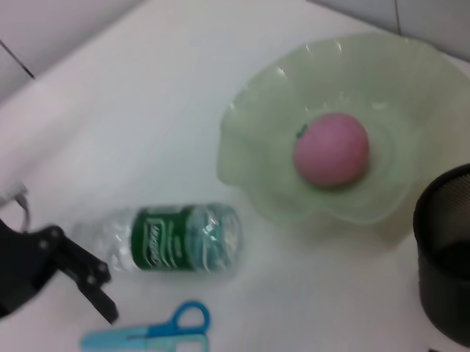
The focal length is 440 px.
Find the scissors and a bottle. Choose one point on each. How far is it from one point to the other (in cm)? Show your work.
Scissors: pixel (139, 337), depth ≈ 37.7 cm
Bottle: pixel (192, 237), depth ≈ 36.1 cm
Gap across the image ≈ 9.7 cm
Depth gap = 37.7 - 36.1 = 1.6 cm
Straight-line distance = √(gap across the image² + depth gap²) = √(9.7² + 1.6²) = 9.8 cm
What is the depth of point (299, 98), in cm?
46.1
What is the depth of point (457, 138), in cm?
36.4
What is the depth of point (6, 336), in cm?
43.3
